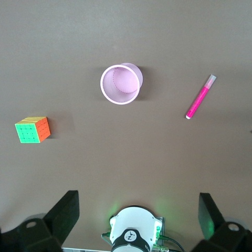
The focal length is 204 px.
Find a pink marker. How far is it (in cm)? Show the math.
Pixel: (200, 96)
Edge pixels: (187, 118), (213, 75)
Size in pixels = sqrt((213 - 187)**2 + (118 - 75)**2) = 50 px
Physical size ~ 13.2 cm
Distance = focal length * physical size / size in pixels = 204 * 13.2 / 50 = 53.9 cm
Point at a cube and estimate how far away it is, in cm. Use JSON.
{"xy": [33, 129], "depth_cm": 56.1}
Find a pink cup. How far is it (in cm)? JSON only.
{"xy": [120, 83], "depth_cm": 55.0}
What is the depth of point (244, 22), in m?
0.481
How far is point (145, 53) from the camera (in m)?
0.522
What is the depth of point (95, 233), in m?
0.786
